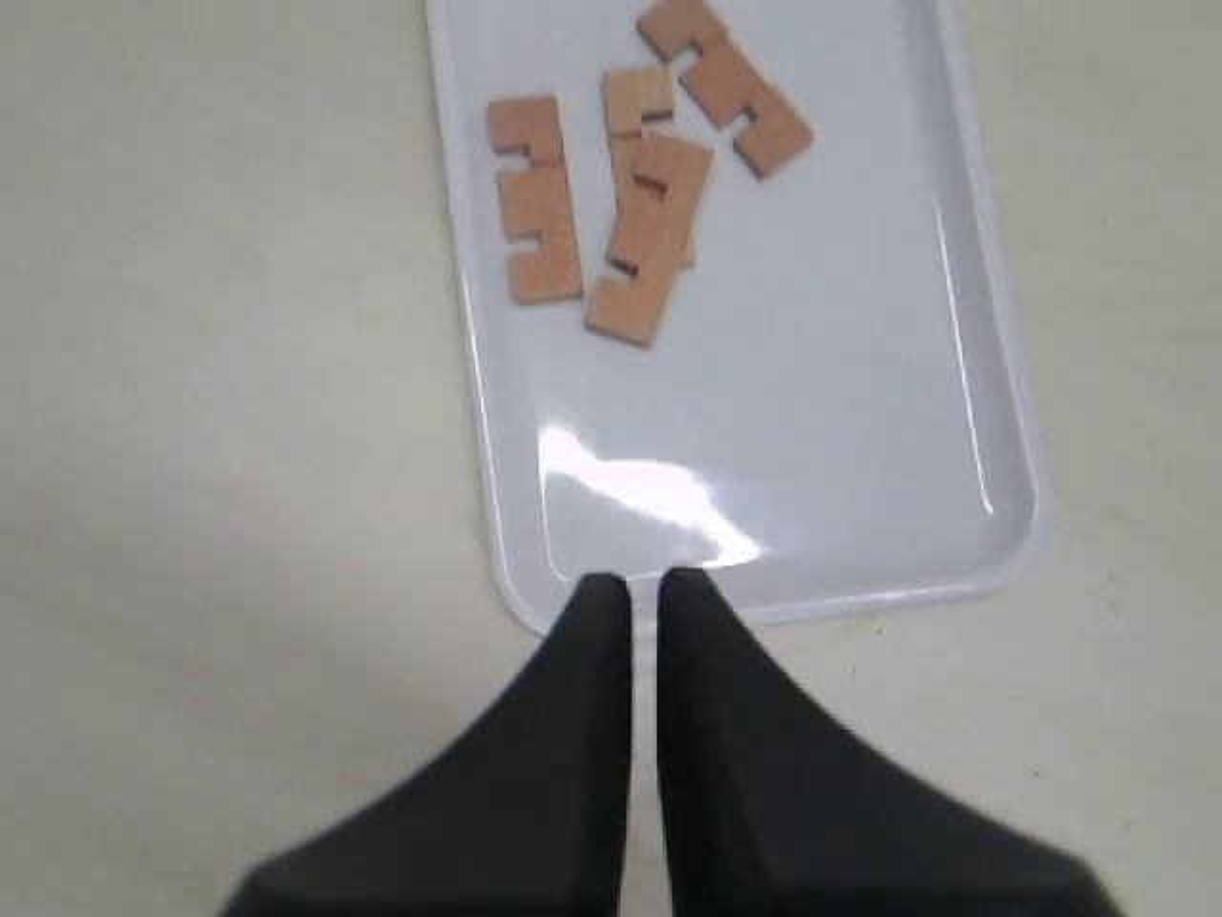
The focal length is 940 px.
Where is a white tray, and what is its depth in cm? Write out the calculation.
Pixel: (816, 440)
Edges: (469, 327), (1002, 263)
Apparent size = sqrt((1002 - 469)^2 + (327 - 263)^2) = 537 px
Physical size: about 19.5 cm
Distance = focal length * physical size / apparent size = 940 * 19.5 / 537 = 34.1 cm
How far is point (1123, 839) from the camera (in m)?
0.321
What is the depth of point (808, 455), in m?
0.339
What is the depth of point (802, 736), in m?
0.077
